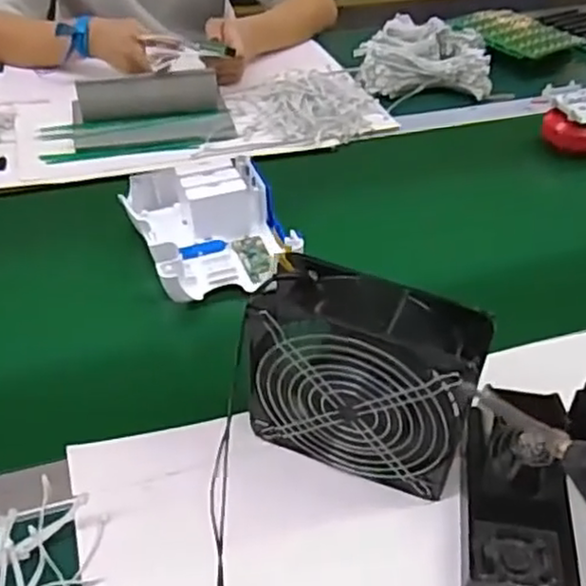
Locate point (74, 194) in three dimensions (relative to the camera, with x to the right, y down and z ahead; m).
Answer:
(-0.268, -0.120, 0.882)

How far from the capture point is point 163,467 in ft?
1.658

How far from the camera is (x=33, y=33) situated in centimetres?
102.3

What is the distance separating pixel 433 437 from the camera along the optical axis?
0.449m

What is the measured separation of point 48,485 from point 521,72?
899mm

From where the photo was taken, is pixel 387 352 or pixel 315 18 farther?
pixel 315 18

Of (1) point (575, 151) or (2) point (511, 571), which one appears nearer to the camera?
(2) point (511, 571)

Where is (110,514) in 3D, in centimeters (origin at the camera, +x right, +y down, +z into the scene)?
(-12.6, 15.4, 48.5)

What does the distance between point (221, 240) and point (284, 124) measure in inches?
10.78

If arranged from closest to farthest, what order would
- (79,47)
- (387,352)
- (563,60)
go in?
(387,352), (79,47), (563,60)

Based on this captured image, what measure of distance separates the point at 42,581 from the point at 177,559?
0.085 metres

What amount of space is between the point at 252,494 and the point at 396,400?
0.123 meters

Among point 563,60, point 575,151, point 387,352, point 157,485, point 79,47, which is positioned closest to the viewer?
point 387,352

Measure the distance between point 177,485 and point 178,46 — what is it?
67.5cm

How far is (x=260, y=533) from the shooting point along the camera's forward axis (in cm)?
46.2

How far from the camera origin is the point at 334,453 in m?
0.497

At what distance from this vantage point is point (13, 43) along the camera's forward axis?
40.51 inches

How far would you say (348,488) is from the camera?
511 millimetres

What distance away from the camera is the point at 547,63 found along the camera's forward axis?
43.12 inches

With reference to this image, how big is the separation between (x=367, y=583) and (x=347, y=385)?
13.0 cm

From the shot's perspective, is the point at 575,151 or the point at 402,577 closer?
the point at 402,577

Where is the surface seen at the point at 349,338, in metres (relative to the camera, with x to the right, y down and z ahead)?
(0.035, 0.028, 0.430)

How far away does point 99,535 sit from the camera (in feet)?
1.554
